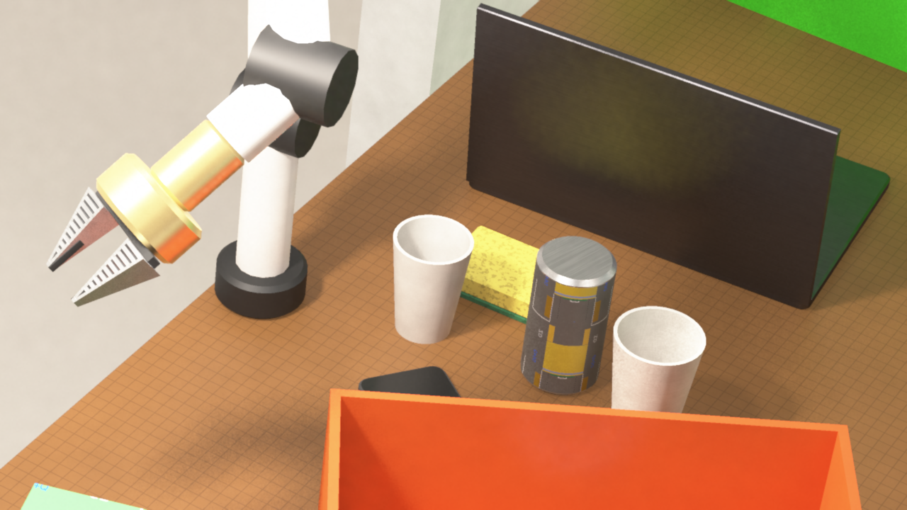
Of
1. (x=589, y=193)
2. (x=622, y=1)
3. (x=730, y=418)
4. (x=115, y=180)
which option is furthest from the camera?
(x=622, y=1)

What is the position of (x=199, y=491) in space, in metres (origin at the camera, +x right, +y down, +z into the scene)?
(-0.200, 0.186, 2.511)

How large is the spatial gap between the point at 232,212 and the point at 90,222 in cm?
189.7

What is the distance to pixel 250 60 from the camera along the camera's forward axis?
2271 mm

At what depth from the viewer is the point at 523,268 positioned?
273.9 cm

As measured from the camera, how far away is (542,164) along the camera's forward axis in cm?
280.3

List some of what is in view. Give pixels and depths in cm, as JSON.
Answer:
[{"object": "laptop", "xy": [662, 160], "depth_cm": 273.3}]

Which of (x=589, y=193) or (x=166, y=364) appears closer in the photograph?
(x=166, y=364)

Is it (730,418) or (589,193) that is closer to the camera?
(730,418)

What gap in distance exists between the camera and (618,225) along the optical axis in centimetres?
280.9

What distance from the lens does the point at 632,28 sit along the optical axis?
3.100 meters

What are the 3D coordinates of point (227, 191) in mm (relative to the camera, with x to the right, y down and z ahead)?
(-300, -84, 4232)

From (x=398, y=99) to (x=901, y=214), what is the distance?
958 mm

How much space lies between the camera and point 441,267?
262.3 centimetres

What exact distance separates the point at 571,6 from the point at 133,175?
0.946m

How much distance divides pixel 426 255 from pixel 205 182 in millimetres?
445

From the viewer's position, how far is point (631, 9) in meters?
3.127

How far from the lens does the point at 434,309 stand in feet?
8.718
